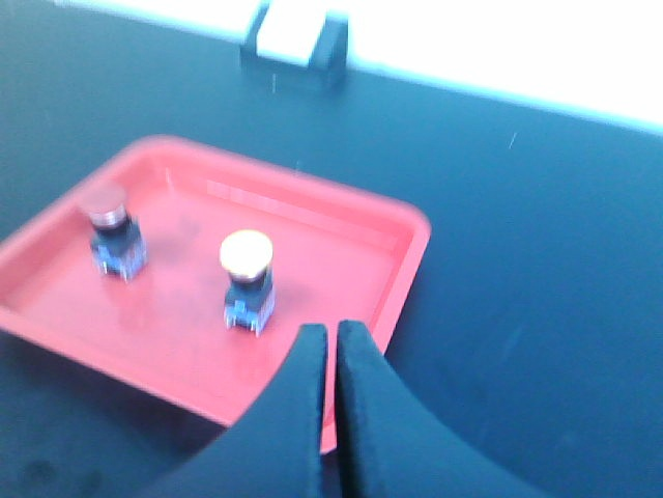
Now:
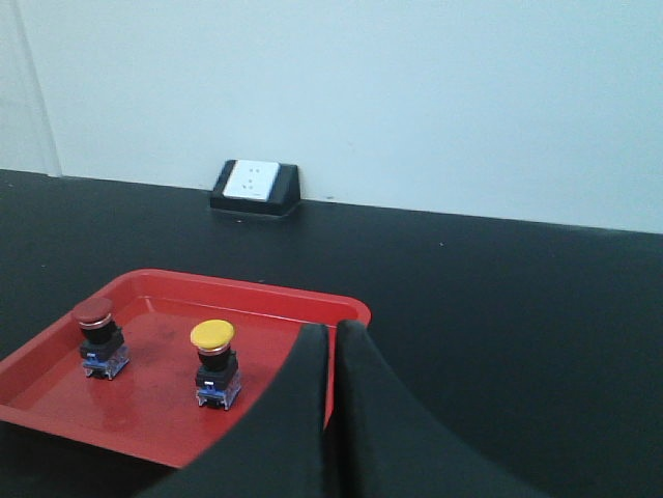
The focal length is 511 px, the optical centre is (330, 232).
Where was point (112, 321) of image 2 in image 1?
[126, 215]
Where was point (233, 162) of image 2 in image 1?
[267, 7]
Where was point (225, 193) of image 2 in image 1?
[258, 46]
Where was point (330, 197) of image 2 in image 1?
[382, 69]
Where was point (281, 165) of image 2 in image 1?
[327, 21]
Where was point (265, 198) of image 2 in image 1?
[306, 60]
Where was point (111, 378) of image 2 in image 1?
[126, 280]
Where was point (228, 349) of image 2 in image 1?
[263, 275]
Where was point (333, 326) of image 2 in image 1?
[385, 242]
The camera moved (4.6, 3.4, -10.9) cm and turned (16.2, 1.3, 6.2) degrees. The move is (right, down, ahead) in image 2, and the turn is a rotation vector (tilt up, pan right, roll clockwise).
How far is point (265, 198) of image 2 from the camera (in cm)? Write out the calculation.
Same point in image 1: (306, 60)
Lens distortion: small
Corrected for the turn = (306, 60) rotated by (-16.2, -1.3, -6.2) degrees = (286, 214)
Parallax in x = 286 − 265 = 21 px
Pixels from centre = 286 − 330 = -44 px
Depth = (focal length × move right − pixels from centre × move ahead) / parallax = (511 × 4.6 − (-44) × (-10.9)) / 21 = (2350.6 − 479.6) / 21 = 1871 / 21 = 89.1 cm
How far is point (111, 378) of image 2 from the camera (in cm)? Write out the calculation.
Same point in image 1: (126, 280)
Lens distortion: small
Corrected for the turn = (126, 280) rotated by (-16.2, -1.3, -6.2) degrees = (111, 460)
Parallax in y = 460 − 378 = 82 px
Pixels from centre = 460 − 232 = 228 px
Depth = (focal length × move down − pixels from centre × move ahead) / parallax = (511 × 3.4 − 228 × (-10.9)) / 82 = (1737.4 − (-2485.2)) / 82 = 4222.6 / 82 = 51.5 cm
